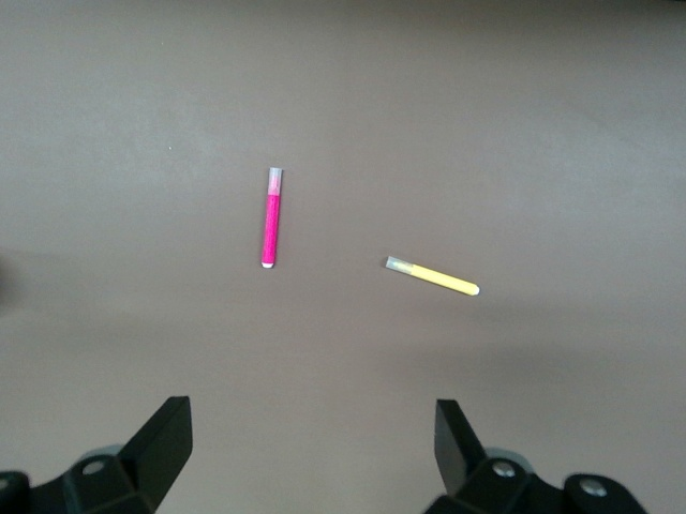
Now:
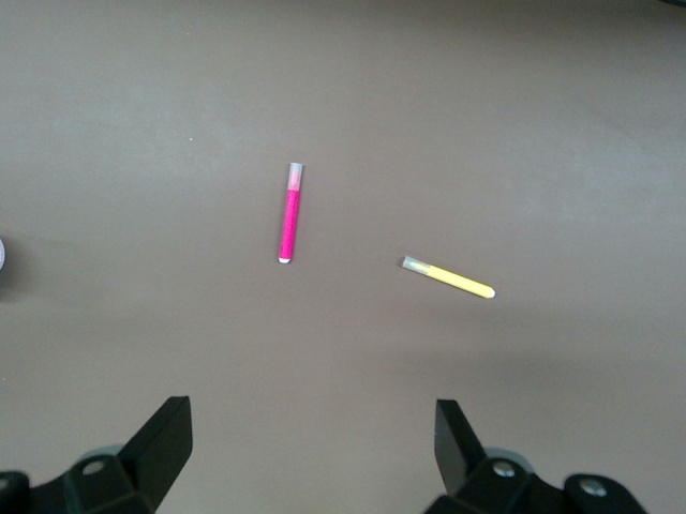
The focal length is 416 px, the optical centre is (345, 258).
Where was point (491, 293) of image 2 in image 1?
[476, 291]
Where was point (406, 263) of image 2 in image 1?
[390, 264]
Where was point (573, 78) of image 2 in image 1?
[550, 72]
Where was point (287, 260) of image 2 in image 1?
[270, 265]
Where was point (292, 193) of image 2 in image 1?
[272, 198]
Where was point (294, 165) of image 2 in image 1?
[273, 170]
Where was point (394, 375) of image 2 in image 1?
[382, 375]
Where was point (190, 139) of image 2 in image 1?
[169, 148]
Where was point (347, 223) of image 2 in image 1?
[329, 225]
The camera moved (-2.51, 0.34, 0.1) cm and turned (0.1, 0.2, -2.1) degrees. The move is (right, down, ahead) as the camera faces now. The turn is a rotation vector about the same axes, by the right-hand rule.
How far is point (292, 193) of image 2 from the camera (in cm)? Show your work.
Match in image 1: (272, 198)
Lens distortion: small
Without the rotation = (272, 198) rotated by (-0.1, -0.2, 2.1) degrees = (273, 196)
Disparity in x = 273 - 292 = -19 px
Pixels from centre = 273 - 345 = -72 px
Depth = (focal length * move right - pixels from centre * move ahead) / disparity = (416 * (-2.51) - (-72) * 0.1) / (-19) = (-1044.16 - (-7.2)) / (-19) = -1036.96 / (-19) = 54.6 cm
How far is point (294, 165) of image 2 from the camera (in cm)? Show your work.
Match in image 1: (273, 170)
Lens distortion: small
Without the rotation = (273, 170) rotated by (-0.1, -0.2, 2.1) degrees = (275, 168)
Disparity in x = 275 - 294 = -19 px
Pixels from centre = 275 - 345 = -70 px
Depth = (focal length * move right - pixels from centre * move ahead) / disparity = (416 * (-2.51) - (-70) * 0.1) / (-19) = (-1044.16 - (-7)) / (-19) = -1037.16 / (-19) = 54.6 cm
